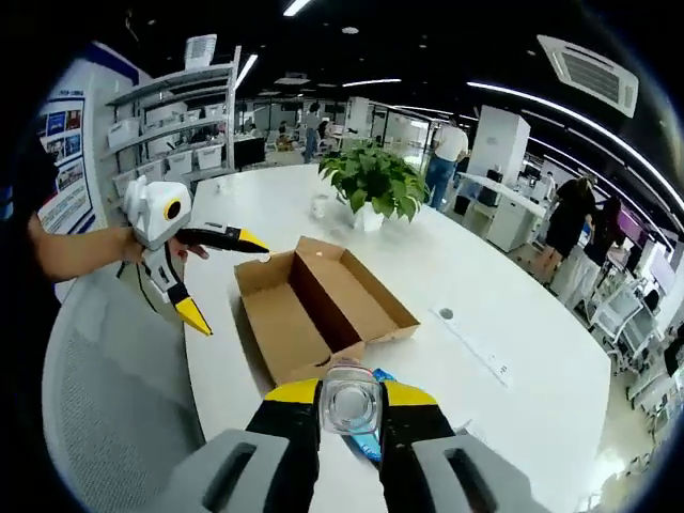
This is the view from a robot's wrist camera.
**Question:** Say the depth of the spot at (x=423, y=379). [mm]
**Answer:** 395 mm

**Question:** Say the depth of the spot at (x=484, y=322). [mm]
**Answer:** 535 mm

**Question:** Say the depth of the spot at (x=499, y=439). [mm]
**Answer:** 280 mm

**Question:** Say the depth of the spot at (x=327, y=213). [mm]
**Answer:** 932 mm

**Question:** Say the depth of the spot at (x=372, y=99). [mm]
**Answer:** 5285 mm

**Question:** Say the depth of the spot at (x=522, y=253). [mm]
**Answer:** 2650 mm

